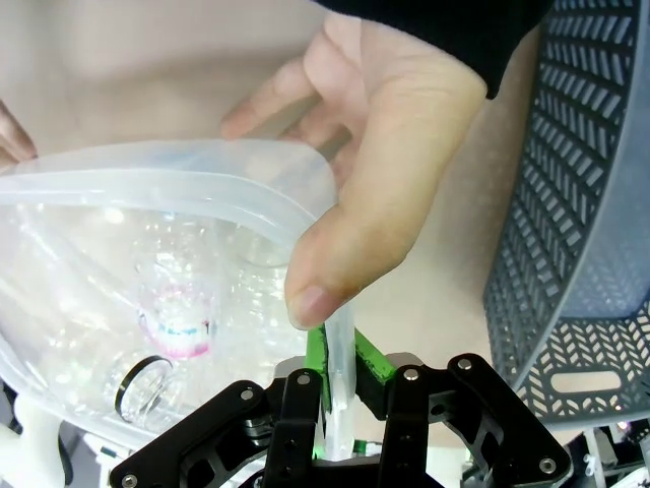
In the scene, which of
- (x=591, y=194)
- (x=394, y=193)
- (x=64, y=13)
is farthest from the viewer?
(x=64, y=13)

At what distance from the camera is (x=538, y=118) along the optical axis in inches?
7.93

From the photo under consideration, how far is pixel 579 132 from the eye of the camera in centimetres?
14.9

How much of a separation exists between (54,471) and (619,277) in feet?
3.191

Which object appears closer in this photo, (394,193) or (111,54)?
(394,193)

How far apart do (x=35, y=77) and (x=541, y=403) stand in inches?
20.73

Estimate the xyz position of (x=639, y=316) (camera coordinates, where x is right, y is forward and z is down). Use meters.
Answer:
(0.363, 0.310, 0.075)

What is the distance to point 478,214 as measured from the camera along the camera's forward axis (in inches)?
10.63

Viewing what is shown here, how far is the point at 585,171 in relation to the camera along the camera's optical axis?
0.477ft

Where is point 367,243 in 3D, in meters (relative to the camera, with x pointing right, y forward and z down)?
(0.011, 0.099, -0.002)

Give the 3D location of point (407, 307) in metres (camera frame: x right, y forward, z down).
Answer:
(0.076, 0.334, 0.052)

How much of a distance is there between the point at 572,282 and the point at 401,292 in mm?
178

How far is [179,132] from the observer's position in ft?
0.854

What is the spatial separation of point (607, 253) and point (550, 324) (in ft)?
0.556

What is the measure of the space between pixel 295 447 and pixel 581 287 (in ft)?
1.096

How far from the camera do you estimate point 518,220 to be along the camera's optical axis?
24.1 centimetres

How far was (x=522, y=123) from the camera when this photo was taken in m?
0.224

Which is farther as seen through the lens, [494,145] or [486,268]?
[486,268]

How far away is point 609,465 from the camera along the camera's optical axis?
3.764 feet

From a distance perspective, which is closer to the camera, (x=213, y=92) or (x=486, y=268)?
(x=213, y=92)

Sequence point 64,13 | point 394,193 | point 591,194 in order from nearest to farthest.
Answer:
1. point 394,193
2. point 591,194
3. point 64,13

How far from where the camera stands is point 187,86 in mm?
239

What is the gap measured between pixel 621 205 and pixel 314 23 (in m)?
0.285
